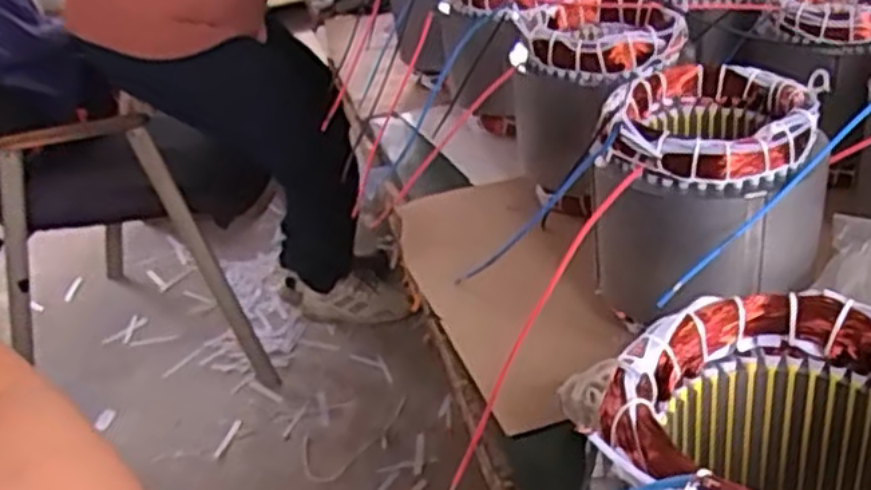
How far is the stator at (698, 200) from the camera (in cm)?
61.3
